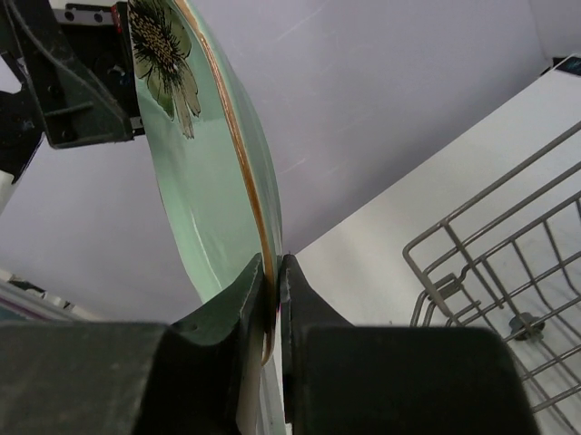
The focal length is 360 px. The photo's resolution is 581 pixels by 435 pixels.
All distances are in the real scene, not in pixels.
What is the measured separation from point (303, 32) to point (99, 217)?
0.477 meters

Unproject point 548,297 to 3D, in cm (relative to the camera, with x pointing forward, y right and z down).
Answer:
(40.3, 29.5, 8.6)

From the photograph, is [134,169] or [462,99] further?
[462,99]

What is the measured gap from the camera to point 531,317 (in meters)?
0.378

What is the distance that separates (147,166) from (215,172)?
1.573 feet

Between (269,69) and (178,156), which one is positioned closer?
(178,156)

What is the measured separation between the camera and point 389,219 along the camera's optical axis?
63.2 centimetres

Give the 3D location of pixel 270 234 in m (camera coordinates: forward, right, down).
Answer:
(0.127, -0.007, 0.004)

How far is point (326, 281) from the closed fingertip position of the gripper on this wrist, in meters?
0.504

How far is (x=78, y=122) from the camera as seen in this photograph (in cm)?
24.0

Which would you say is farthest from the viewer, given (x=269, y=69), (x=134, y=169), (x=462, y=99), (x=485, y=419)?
(x=462, y=99)

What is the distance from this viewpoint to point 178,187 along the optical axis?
22.6 cm

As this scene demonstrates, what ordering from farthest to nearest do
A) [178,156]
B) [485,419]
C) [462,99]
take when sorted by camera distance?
[462,99] > [178,156] > [485,419]

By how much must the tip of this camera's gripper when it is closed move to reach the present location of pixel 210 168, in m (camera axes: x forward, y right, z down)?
(0.037, -0.036, -0.045)

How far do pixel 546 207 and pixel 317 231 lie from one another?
411mm

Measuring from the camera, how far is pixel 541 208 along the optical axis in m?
0.470

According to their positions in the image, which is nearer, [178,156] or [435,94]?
[178,156]

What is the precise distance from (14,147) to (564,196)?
0.618m

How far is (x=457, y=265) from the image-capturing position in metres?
0.499

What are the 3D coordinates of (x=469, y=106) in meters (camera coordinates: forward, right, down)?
(0.668, 0.339, -0.221)

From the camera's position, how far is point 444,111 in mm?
663

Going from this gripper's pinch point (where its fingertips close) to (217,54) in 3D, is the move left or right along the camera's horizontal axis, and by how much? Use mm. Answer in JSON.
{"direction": "left", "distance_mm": 19}

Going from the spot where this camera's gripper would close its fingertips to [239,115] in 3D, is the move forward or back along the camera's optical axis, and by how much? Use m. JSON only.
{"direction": "back", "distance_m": 0.024}

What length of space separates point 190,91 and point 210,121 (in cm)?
2.1

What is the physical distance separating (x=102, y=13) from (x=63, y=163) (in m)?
0.390

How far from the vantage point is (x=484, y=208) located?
20.68 inches

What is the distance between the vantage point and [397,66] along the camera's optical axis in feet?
1.972
